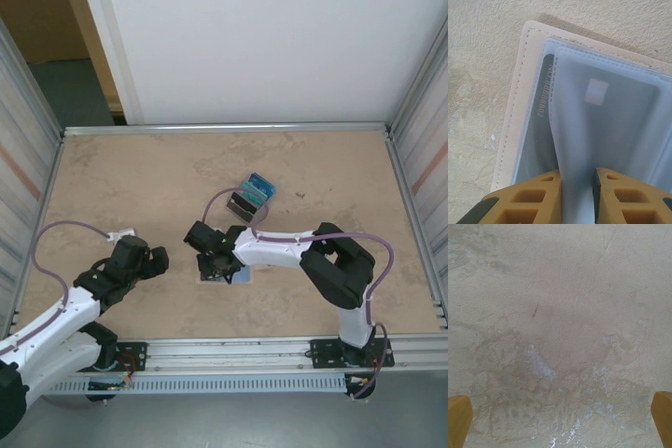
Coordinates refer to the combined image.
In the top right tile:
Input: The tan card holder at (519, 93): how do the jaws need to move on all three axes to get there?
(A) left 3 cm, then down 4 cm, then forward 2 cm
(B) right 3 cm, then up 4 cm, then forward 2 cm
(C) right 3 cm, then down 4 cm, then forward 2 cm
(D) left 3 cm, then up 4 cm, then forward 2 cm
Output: D
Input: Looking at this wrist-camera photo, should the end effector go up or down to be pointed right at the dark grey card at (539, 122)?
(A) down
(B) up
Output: B
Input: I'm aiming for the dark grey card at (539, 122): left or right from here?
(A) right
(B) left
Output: B
